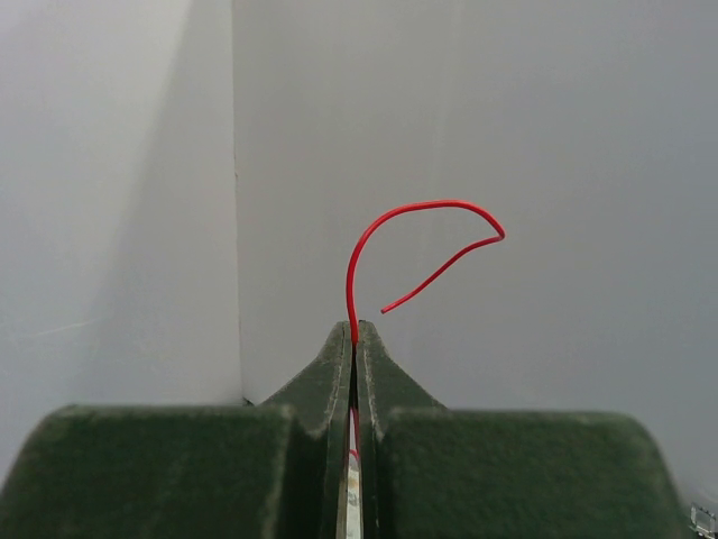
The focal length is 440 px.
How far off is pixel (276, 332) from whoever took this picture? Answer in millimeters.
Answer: 892 mm.
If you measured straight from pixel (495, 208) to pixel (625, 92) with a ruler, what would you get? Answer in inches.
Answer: 7.5 in.
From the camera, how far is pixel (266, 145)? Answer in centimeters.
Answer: 77.1 cm.
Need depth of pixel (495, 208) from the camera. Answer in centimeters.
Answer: 58.8 cm.
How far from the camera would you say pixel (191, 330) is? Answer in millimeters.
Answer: 838 mm.
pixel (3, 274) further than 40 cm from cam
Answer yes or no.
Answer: Yes.
